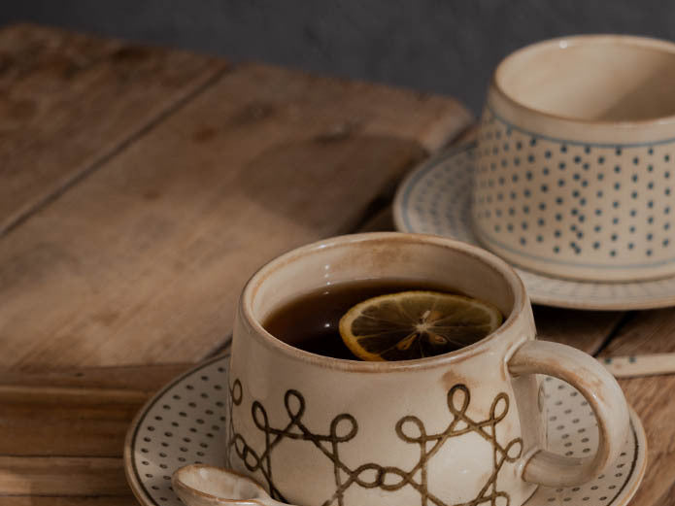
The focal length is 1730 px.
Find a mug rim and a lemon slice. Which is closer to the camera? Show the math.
Mug rim: at (384, 366), depth ≈ 48.7 cm
Lemon slice: at (416, 324), depth ≈ 54.1 cm
Depths: 48.7 < 54.1
Closer to the camera: mug rim
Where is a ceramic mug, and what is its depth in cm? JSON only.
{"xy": [405, 405], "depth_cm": 49.1}
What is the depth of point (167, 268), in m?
0.710
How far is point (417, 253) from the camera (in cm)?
55.5
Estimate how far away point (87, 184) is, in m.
0.774
